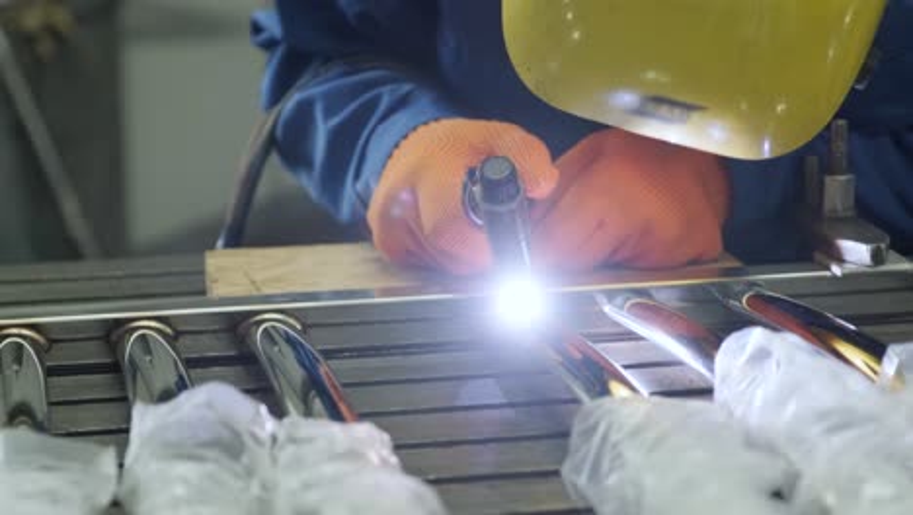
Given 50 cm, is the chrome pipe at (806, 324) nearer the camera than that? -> nope
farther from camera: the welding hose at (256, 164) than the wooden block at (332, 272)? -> yep
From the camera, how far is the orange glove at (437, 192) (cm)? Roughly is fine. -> 140
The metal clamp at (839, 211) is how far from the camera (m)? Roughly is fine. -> 1.46
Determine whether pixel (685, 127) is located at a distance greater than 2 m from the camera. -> nope
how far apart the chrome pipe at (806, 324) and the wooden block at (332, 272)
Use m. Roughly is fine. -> 0.36
